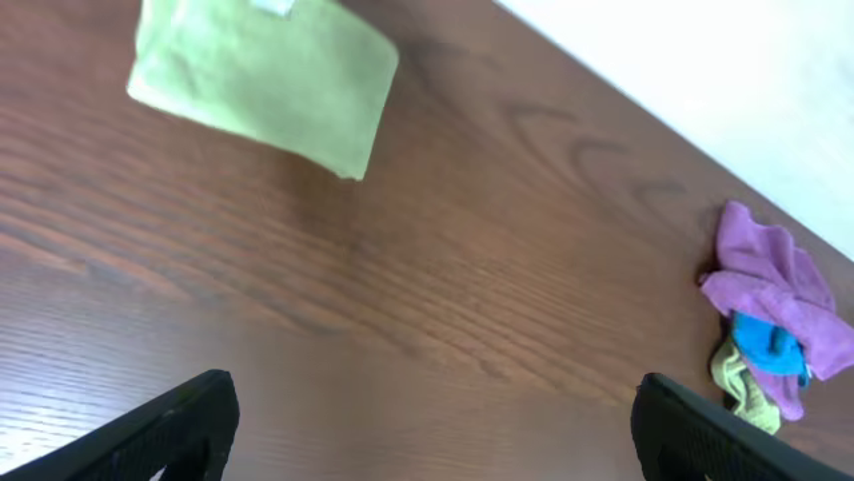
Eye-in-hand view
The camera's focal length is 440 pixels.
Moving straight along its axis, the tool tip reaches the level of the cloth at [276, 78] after 0.231 metres.
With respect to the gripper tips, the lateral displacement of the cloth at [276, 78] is 0.101 metres to the left.
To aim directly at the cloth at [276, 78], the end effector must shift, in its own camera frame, up.
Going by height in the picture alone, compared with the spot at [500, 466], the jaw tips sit higher.
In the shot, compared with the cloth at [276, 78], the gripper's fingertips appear lower.
